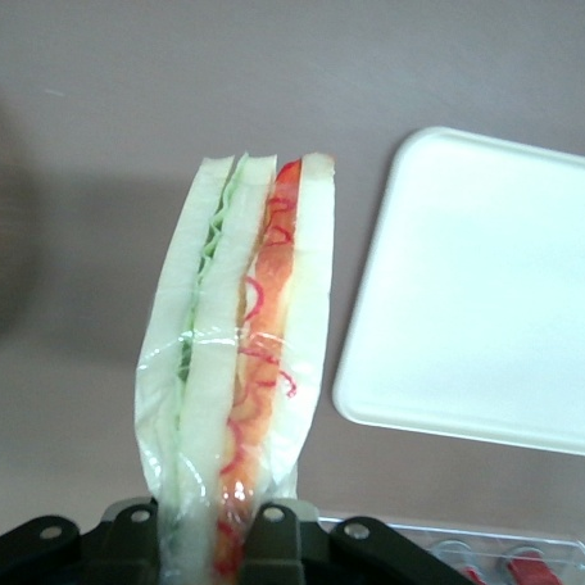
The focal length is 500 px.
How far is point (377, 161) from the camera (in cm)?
39.5
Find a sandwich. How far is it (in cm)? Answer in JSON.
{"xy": [240, 359], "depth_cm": 13.3}
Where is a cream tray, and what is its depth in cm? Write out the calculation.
Position in the image: (524, 294)
Opposite edges: (497, 443), (539, 147)
Apparent size = √((539 − 497)² + (443 − 147)²) = 299 px
Real size ≈ 27.6 cm
Depth = focal length × real size / apparent size = 500 × 27.6 / 299 = 46.2 cm
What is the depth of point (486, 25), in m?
0.364
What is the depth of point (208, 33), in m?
0.360
